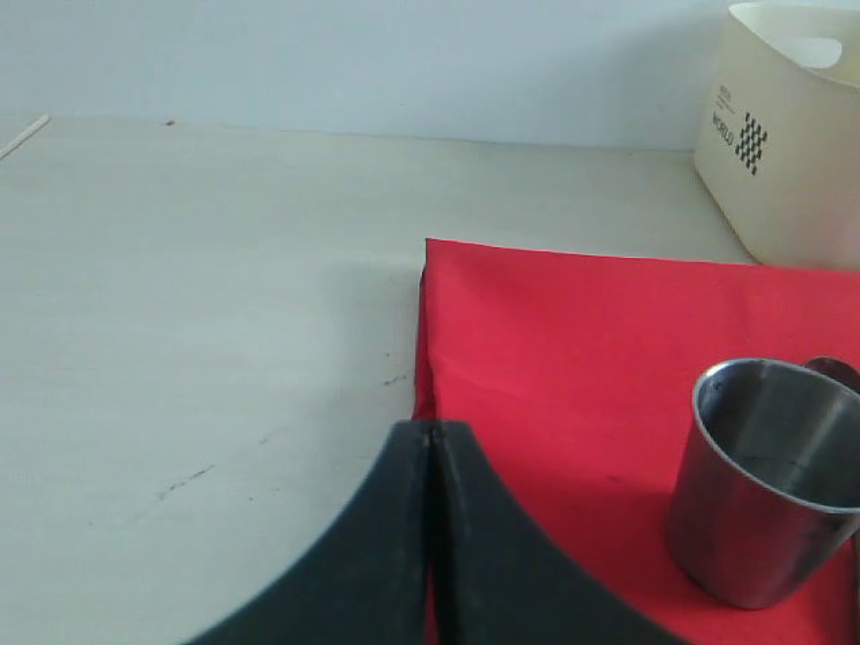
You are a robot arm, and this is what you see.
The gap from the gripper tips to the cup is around 0.166 m.
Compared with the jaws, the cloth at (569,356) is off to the right.
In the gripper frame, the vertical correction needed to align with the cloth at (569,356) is 0.102 m down.
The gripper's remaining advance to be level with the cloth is 0.253 m.
